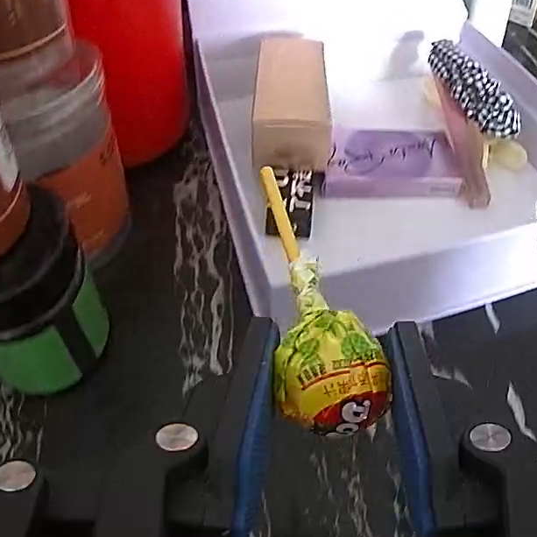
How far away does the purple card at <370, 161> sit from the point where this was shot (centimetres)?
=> It's roughly 33.5 centimetres from the lens.
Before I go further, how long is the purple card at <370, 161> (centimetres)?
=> Looks like 8.4 centimetres.
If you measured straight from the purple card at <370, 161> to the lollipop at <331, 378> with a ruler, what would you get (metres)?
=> Around 0.242 metres.
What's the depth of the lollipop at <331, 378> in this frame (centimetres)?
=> It's 10.2 centimetres away.
